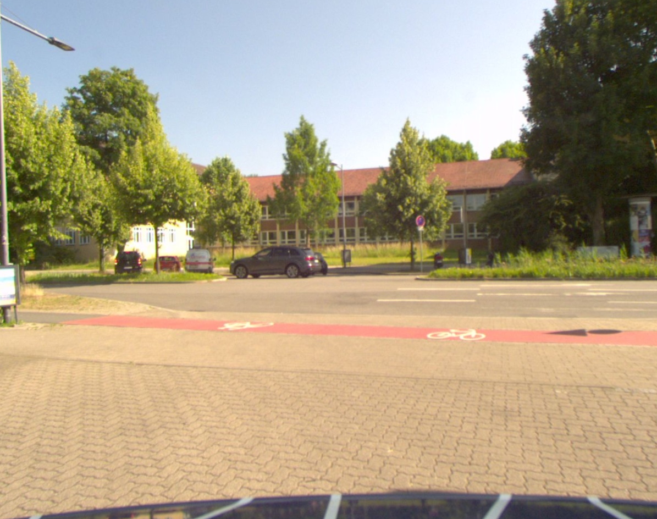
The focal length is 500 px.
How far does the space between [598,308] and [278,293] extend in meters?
10.9

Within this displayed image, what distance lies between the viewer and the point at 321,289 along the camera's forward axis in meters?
20.2

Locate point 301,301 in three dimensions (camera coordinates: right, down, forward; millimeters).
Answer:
(-900, 1381, 16605)

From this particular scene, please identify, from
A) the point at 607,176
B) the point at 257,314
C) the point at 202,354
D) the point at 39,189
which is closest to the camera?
the point at 202,354

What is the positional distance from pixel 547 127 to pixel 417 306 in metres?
22.8

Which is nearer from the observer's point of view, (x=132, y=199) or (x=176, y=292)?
(x=176, y=292)

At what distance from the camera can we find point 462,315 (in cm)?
1252

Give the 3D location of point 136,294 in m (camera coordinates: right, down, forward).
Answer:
(-7.85, 1.43, 20.66)

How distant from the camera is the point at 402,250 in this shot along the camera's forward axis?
45485mm

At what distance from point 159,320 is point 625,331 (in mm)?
10846

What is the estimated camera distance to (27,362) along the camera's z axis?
777 cm

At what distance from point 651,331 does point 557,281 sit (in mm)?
10634

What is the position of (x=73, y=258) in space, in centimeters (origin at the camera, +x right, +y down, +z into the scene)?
(-2625, -20, 5211)

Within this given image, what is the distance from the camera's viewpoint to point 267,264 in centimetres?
2658

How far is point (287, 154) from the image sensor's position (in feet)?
169

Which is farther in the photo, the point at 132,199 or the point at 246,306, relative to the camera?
the point at 132,199

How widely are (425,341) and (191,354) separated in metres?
3.95

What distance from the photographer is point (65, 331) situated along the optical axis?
35.9 feet

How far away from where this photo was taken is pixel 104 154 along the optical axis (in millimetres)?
51847

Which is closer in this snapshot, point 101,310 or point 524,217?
point 101,310

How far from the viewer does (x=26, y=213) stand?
17.5 meters

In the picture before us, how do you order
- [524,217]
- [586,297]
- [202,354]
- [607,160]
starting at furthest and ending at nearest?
[524,217] > [607,160] > [586,297] > [202,354]

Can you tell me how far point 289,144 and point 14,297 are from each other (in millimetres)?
40599
